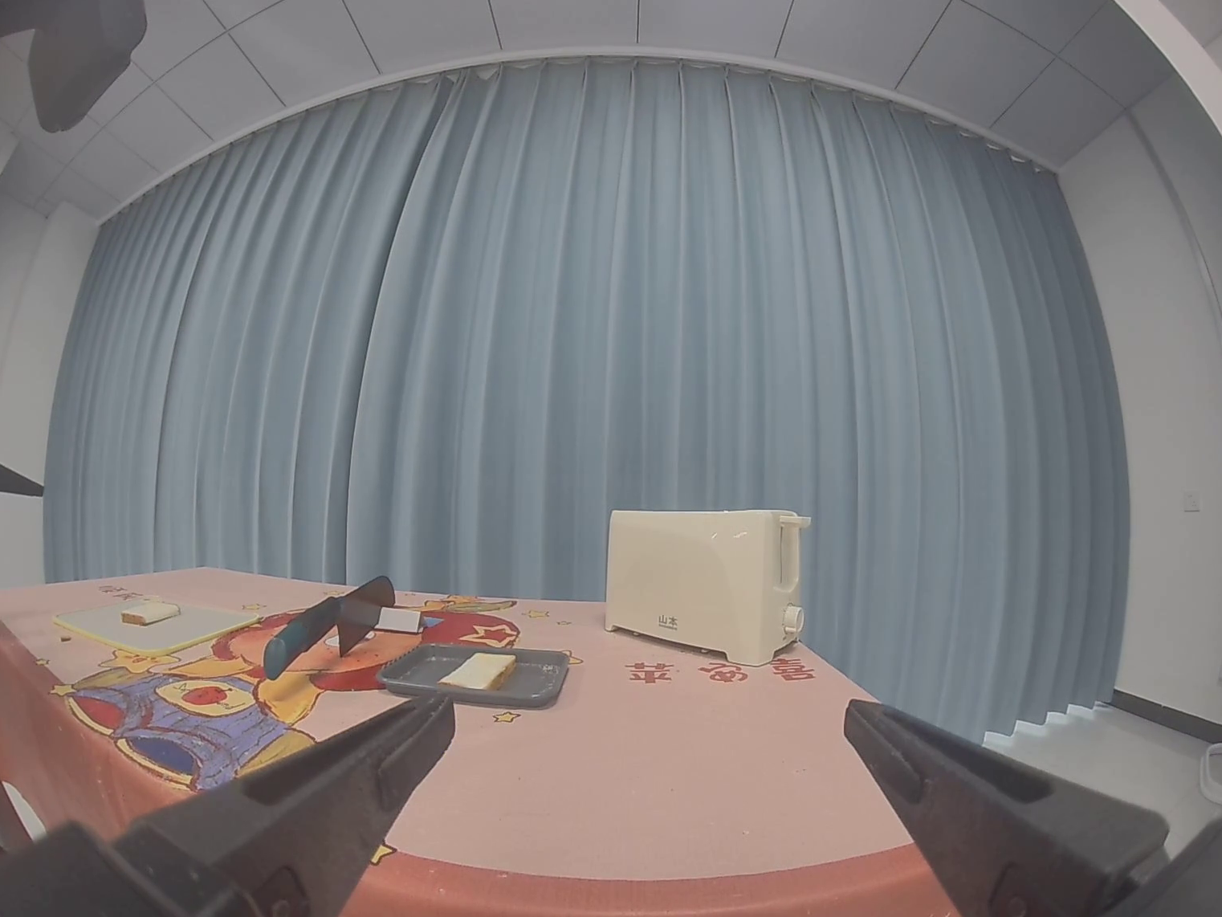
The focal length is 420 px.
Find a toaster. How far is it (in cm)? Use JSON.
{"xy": [692, 578], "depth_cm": 45.4}
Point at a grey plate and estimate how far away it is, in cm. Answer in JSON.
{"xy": [537, 677], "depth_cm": 35.5}
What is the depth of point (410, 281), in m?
1.21
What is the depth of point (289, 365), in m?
1.19
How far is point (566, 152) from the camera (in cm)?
127.8
